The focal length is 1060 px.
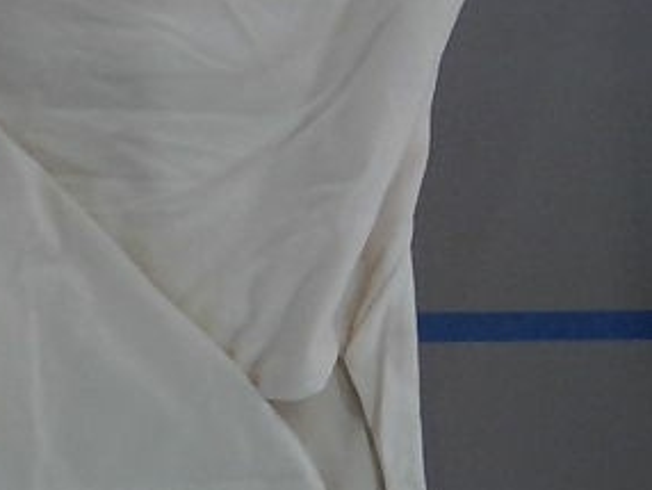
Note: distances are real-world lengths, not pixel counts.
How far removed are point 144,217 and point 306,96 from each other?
0.211ft

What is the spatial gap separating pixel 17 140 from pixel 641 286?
0.209 metres

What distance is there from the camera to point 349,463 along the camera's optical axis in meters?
0.336

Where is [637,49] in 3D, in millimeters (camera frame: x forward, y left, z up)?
(364, -106, 67)

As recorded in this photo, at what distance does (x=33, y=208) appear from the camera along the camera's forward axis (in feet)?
1.041

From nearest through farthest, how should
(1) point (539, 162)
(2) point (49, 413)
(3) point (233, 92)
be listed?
(2) point (49, 413), (3) point (233, 92), (1) point (539, 162)

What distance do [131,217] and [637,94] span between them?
6.90 inches

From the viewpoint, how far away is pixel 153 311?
32.2 cm

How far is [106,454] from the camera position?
0.315 metres

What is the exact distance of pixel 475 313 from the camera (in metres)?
0.347

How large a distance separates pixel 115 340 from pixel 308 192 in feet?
0.250

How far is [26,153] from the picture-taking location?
1.046 feet

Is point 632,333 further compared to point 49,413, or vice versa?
point 632,333

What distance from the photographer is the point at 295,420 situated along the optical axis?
13.08 inches

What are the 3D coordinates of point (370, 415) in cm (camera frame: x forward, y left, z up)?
(33.6, -1.4, -5.4)

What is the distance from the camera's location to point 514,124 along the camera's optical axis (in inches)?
13.91

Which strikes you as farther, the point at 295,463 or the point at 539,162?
the point at 539,162

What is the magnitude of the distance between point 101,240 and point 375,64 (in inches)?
4.06

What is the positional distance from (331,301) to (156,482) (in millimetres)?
77

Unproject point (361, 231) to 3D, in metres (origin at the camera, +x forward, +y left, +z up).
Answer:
(0.339, -0.011, 0.004)

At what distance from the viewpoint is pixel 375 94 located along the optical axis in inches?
13.41

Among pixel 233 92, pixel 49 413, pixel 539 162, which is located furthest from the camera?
pixel 539 162
